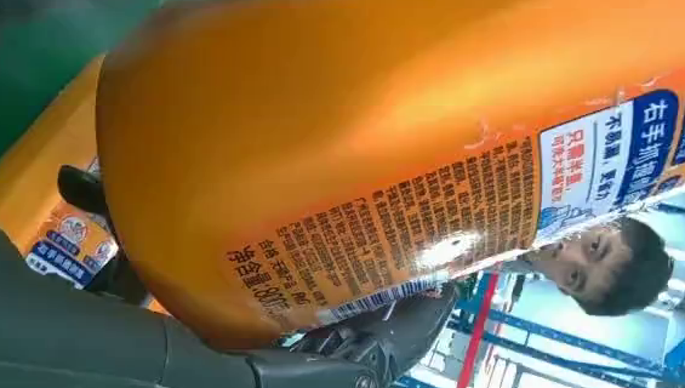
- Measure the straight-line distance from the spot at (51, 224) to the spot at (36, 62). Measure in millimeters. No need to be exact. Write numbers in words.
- one hundred five millimetres
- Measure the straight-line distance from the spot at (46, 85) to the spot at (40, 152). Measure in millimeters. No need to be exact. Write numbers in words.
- sixty-five millimetres
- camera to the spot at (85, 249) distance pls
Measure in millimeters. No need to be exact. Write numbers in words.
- two hundred sixty-five millimetres
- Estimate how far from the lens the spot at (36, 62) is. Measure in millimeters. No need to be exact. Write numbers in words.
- two hundred ninety-six millimetres
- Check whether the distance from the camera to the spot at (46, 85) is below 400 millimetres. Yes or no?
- yes
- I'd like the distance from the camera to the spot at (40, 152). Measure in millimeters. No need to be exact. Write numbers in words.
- two hundred fifty-nine millimetres
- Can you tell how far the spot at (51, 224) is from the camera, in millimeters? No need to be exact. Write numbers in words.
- two hundred fifty millimetres
